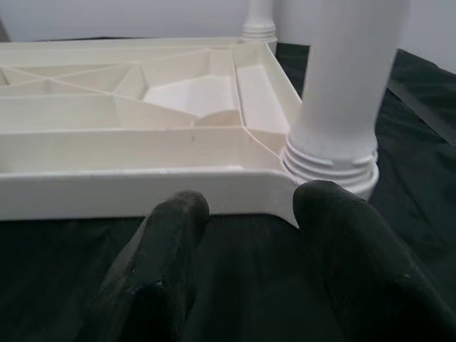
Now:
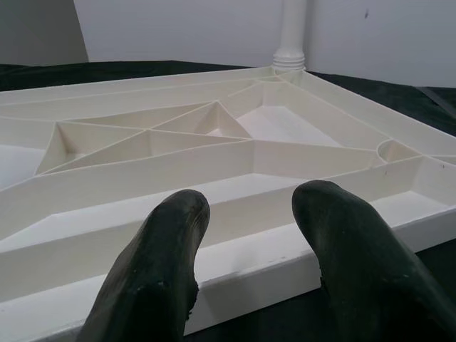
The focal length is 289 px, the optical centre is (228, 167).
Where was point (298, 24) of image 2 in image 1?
out of view
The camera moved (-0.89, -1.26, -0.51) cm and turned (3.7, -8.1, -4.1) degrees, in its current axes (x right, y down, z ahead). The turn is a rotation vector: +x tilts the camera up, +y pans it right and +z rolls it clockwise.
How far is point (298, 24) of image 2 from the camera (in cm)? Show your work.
Same point in image 1: out of view, so can't triangulate
Estimated depth ≈ 44.2 cm
